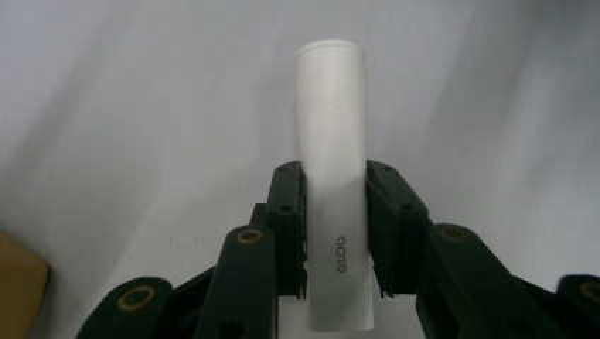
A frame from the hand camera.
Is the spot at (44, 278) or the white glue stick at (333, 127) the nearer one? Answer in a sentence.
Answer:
Between the white glue stick at (333, 127) and the spot at (44, 278), the nearer to the camera turns out to be the white glue stick at (333, 127).
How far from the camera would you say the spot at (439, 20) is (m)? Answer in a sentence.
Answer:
The estimated depth of the spot at (439, 20) from the camera is 0.134 m.
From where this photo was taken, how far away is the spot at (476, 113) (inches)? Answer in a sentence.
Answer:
Along the camera's viewing axis, the spot at (476, 113) is 5.0 in out.
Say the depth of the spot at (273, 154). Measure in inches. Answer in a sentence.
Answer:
Seen from the camera, the spot at (273, 154) lies at a depth of 4.7 in.
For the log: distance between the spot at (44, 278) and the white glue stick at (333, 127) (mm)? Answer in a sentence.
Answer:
Measured in 3D, the distance from the spot at (44, 278) to the white glue stick at (333, 127) is 111 mm.
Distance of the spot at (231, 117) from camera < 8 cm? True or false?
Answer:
False
